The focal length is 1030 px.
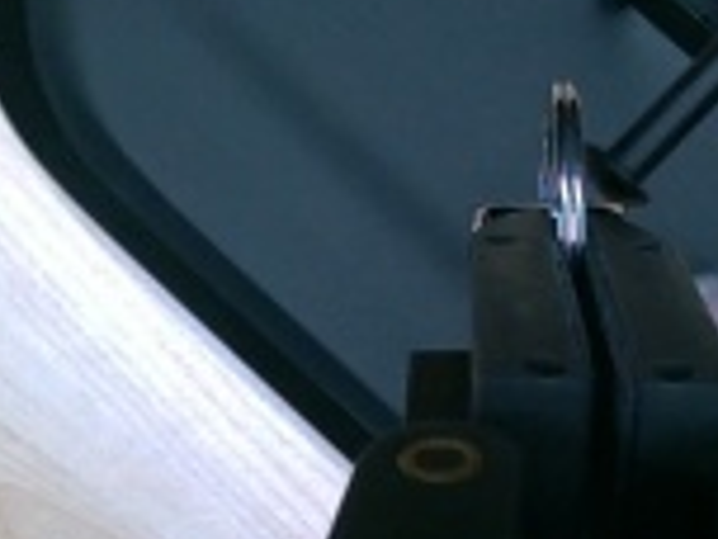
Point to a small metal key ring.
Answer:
[564,163]

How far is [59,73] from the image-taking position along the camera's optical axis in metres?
0.313

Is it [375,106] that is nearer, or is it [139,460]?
[375,106]

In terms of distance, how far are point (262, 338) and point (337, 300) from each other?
0.082ft

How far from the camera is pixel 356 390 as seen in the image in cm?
30.0

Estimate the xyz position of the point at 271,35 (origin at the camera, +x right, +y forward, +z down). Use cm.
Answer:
(-2.4, 29.9, -6.7)

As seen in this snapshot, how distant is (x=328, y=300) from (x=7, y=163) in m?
0.105

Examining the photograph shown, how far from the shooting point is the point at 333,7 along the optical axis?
295 millimetres

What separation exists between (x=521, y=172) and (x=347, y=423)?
0.289 ft

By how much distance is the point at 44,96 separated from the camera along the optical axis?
0.314 meters

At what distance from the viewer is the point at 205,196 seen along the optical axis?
30.6cm

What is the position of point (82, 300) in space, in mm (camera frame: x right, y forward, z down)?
(-80, 316, 9)

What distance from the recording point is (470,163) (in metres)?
0.290

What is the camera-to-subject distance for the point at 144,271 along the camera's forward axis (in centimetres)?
31.2

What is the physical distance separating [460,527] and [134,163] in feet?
0.850

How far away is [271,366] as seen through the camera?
0.305m
